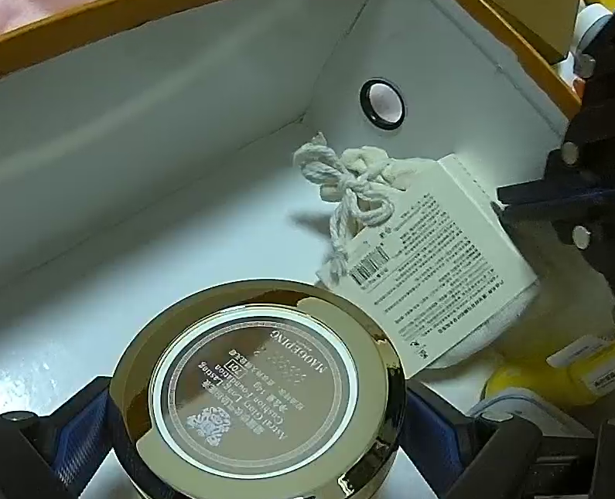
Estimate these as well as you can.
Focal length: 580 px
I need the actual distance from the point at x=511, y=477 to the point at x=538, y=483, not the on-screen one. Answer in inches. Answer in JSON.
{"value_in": 0.5}

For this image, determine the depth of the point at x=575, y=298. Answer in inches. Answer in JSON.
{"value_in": 7.7}

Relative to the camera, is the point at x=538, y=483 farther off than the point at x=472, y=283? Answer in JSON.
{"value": false}

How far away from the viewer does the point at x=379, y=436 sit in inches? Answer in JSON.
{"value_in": 4.8}

